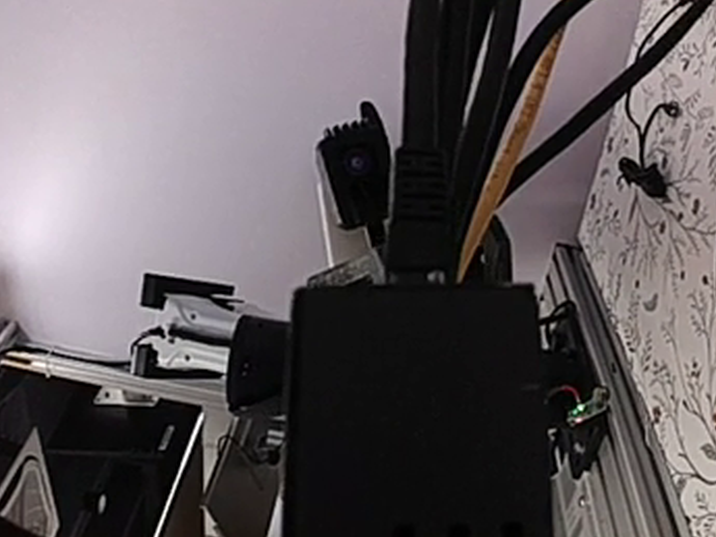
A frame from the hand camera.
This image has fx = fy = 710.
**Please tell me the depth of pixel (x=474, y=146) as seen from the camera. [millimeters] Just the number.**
119

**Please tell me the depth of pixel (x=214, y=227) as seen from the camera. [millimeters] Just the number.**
857

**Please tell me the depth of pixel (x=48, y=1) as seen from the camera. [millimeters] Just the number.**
729

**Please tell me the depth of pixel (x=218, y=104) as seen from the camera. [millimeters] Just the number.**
777

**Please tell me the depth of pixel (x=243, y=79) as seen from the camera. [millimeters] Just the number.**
759

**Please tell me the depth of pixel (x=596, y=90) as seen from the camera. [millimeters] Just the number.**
709

